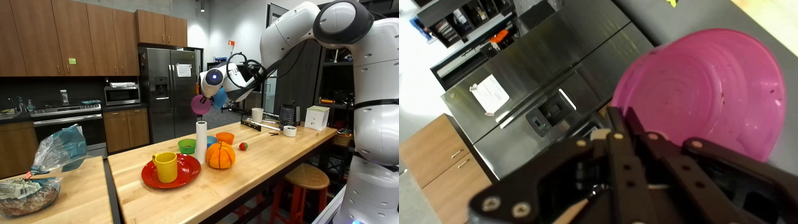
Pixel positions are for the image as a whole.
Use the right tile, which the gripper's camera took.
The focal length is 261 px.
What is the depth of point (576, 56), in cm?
228.8
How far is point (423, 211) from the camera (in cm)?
268.8
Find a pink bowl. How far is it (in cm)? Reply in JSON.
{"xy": [687, 89], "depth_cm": 19.8}
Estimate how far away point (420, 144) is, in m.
2.322
